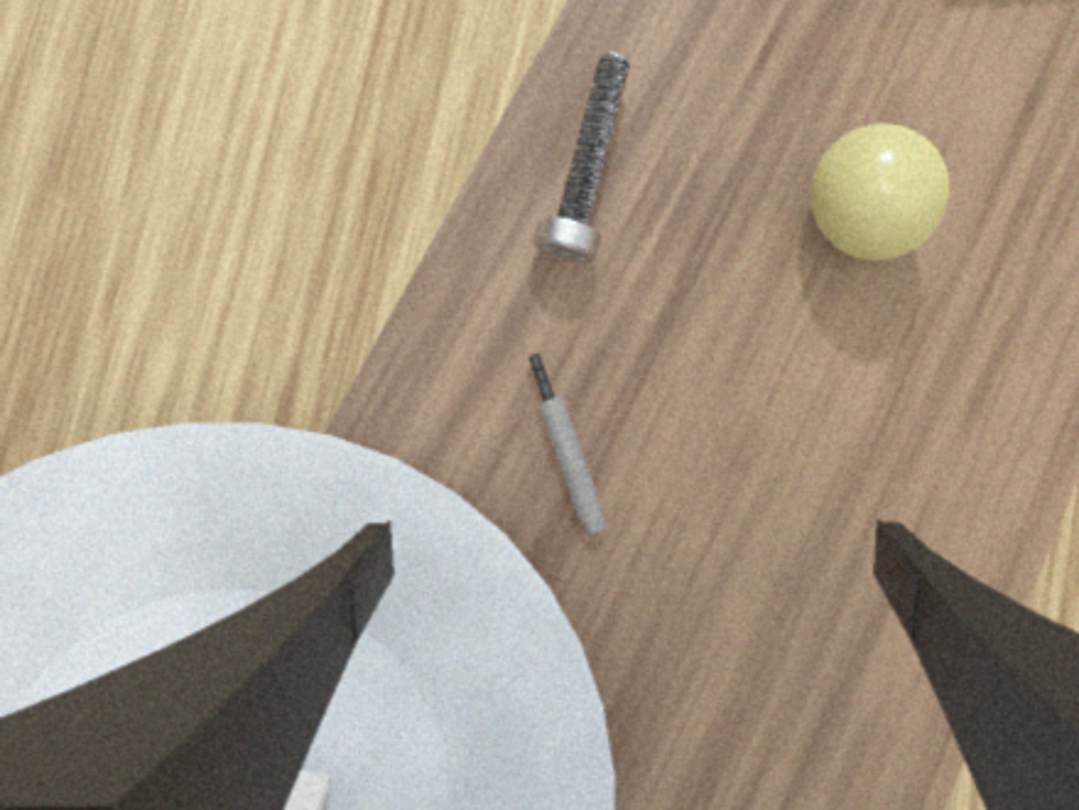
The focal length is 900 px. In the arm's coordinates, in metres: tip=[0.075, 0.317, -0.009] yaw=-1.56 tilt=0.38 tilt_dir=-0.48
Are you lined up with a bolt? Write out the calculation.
Bolt: pixel (584, 170)
Going straight down, the gripper lands at: (577, 516)
Error right in the picture ≈ 0.000 m
Error up in the picture ≈ 0.099 m
Picture right, in the arm's axes = (cos(yaw), sin(yaw)) = (cos(-1.56), sin(-1.56)) = (0.011, -1.000)
Picture up, in the arm's axes = (-sin(yaw), cos(yaw)) = (1.000, 0.011)
Move = error right × picture right + error up × picture up = 0.000 × (0.011, -1.000) + 0.099 × (1.000, 0.011) = (0.099, 0.001) m
Target = tip + move = (0.075, 0.317) + (0.099, 0.001) = (0.174, 0.318) m
Length of the move = √(0.099² + 0.001²) = 0.099 m
Lined up (within 0.02 m)? 0.099 ≥ 0.02, so no
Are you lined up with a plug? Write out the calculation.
Plug: pixel (567, 452)
Going straight down, the gripper lands at: (577, 516)
Error right in the picture ≈ -0.004 m
Error up in the picture ≈ 0.018 m
Picture right, in the arm's axes = (cos(yaw), sin(yaw)) = (cos(-1.56), sin(-1.56)) = (0.011, -1.000)
Picture up, in the arm's axes = (-sin(yaw), cos(yaw)) = (1.000, 0.011)
Move = error right × picture right + error up × picture up = -0.004 × (0.011, -1.000) + 0.018 × (1.000, 0.011) = (0.018, 0.004) m
Target = tip + move = (0.075, 0.317) + (0.018, 0.004) = (0.093, 0.321) m
Length of the move = √(0.018² + 0.004²) = 0.018 m
Lined up (within 0.02 m)? 0.018 < 0.02, so yes
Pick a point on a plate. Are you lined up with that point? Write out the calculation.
Plate: pixel (248, 516)
Going straight down, the gripper lands at: (577, 516)
Error right in the picture ≈ -0.089 m
Error up in the picture ≈ 0.002 m
Picture right, in the arm's axes = (cos(yaw), sin(yaw)) = (cos(-1.56), sin(-1.56)) = (0.011, -1.000)
Picture up, in the arm's axes = (-sin(yaw), cos(yaw)) = (1.000, 0.011)
Move = error right × picture right + error up × picture up = -0.089 × (0.011, -1.000) + 0.002 × (1.000, 0.011) = (0.001, 0.089) m
Target = tip + move = (0.075, 0.317) + (0.001, 0.089) = (0.076, 0.406) m
Length of the move = √(0.001² + 0.089²) = 0.089 m
Lined up (within 0.02 m)? 0.089 ≥ 0.02, so no
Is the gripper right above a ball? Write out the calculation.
Ball: pixel (879, 192)
Going straight down, the gripper lands at: (577, 516)
Error right in the picture ≈ 0.079 m
Error up in the picture ≈ 0.090 m
Picture right, in the arm's axes = (cos(yaw), sin(yaw)) = (cos(-1.56), sin(-1.56)) = (0.011, -1.000)
Picture up, in the arm's axes = (-sin(yaw), cos(yaw)) = (1.000, 0.011)
Move = error right × picture right + error up × picture up = 0.079 × (0.011, -1.000) + 0.090 × (1.000, 0.011) = (0.091, -0.078) m
Target = tip + move = (0.075, 0.317) + (0.091, -0.078) = (0.166, 0.239) m
Length of the move = √(0.091² + (-0.078)²) = 0.120 m
Lined up (within 0.02 m)? 0.120 ≥ 0.02, so no
